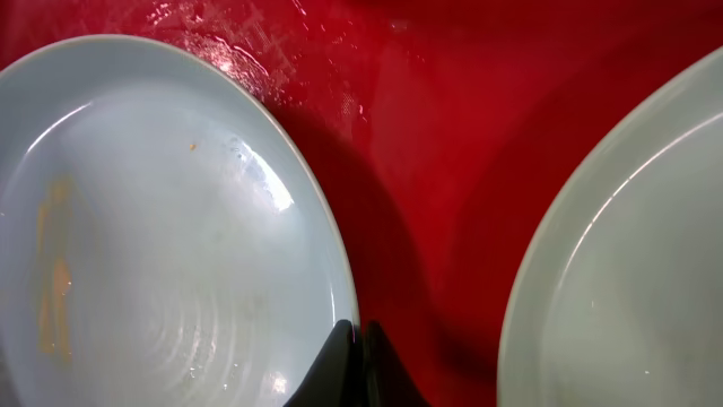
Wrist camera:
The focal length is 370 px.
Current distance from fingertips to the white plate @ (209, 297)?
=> about 6 cm
